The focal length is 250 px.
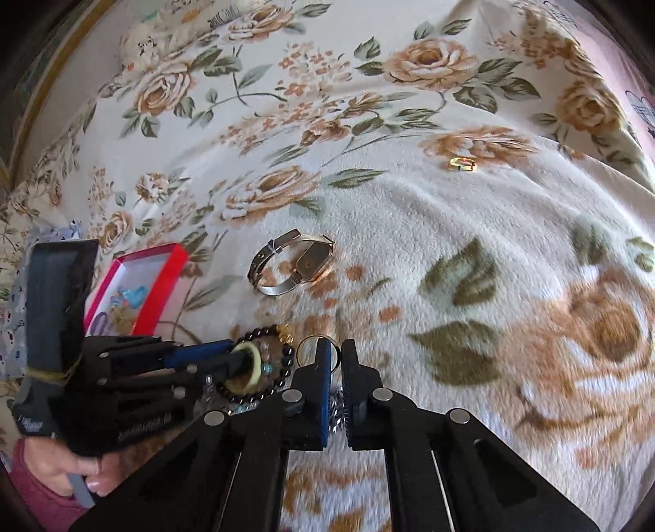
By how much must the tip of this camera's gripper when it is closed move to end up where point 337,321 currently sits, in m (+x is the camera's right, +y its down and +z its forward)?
(0.003, -0.009, 0.036)

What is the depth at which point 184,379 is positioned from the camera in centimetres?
12.0

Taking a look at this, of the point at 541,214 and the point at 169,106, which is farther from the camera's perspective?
the point at 169,106

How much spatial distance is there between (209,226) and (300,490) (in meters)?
0.325

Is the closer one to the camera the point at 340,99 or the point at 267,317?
the point at 267,317

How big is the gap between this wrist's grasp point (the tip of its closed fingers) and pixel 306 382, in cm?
4.1

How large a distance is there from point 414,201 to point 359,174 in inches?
3.32

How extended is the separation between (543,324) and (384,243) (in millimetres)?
129

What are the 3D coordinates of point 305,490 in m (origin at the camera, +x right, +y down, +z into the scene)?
(-0.014, 0.111, 0.098)

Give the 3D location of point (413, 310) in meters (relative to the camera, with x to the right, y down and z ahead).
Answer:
(0.050, 0.019, 0.149)

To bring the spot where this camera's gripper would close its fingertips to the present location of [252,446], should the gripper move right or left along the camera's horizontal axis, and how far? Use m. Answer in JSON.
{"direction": "left", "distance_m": 0.023}

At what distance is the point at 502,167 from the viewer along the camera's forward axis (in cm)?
19.8

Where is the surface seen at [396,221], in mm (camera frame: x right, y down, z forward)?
(52, -48, 196)

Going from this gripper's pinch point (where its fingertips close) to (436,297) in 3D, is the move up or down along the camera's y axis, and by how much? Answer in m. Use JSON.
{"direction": "up", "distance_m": 0.026}

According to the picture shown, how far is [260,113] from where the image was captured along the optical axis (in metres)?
0.418

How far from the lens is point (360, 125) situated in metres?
0.345

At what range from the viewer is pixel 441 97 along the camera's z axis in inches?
13.05

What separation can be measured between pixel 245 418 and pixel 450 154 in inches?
11.59

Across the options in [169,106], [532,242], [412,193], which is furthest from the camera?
[169,106]

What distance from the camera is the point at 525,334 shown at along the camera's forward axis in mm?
110

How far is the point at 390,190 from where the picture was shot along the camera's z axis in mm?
223

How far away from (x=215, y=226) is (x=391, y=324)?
27.0cm

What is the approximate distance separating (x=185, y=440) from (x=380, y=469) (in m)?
0.092

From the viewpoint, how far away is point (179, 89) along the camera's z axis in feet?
1.187

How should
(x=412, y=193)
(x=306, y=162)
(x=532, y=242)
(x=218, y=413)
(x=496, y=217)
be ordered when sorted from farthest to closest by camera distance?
1. (x=306, y=162)
2. (x=412, y=193)
3. (x=496, y=217)
4. (x=532, y=242)
5. (x=218, y=413)

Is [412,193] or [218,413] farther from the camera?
[412,193]

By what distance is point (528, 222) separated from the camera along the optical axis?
0.149 metres
